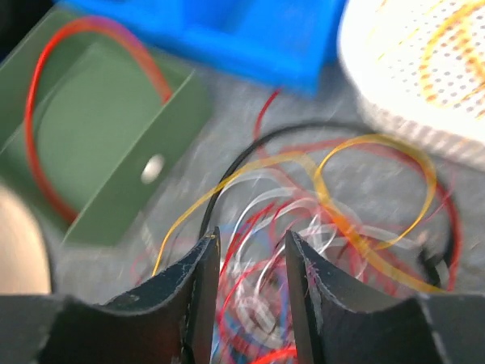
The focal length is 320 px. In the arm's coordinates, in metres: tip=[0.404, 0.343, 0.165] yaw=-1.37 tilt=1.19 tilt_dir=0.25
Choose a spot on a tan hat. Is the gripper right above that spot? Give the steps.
Tan hat: pixel (24, 259)
Spot straight below the gripper: (275, 267)
Error right in the picture ≈ -0.252 m
Error up in the picture ≈ 0.012 m
Picture right, in the arm's axes = (cos(yaw), sin(yaw)) = (cos(-1.37), sin(-1.37)) = (0.199, -0.980)
Picture up, in the arm's axes = (-sin(yaw), cos(yaw)) = (0.980, 0.199)
Move = error right × picture right + error up × picture up = -0.252 × (0.199, -0.980) + 0.012 × (0.980, 0.199) = (-0.038, 0.249) m
Goal = tip + move = (0.404, 0.343) + (-0.038, 0.249) = (0.366, 0.592) m
Length of the move = √((-0.038)² + 0.249²) = 0.252 m
Lined up (within 0.02 m)? 0.252 ≥ 0.02, so no
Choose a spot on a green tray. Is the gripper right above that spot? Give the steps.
Green tray: pixel (103, 121)
Spot straight below the gripper: (275, 267)
Error right in the picture ≈ -0.192 m
Error up in the picture ≈ 0.166 m
Picture right, in the arm's axes = (cos(yaw), sin(yaw)) = (cos(-1.37), sin(-1.37)) = (0.199, -0.980)
Picture up, in the arm's axes = (-sin(yaw), cos(yaw)) = (0.980, 0.199)
Move = error right × picture right + error up × picture up = -0.192 × (0.199, -0.980) + 0.166 × (0.980, 0.199) = (0.124, 0.221) m
Goal = tip + move = (0.404, 0.343) + (0.124, 0.221) = (0.528, 0.564) m
Length of the move = √(0.124² + 0.221²) = 0.253 m
Lined up (within 0.02 m)? 0.253 ≥ 0.02, so no
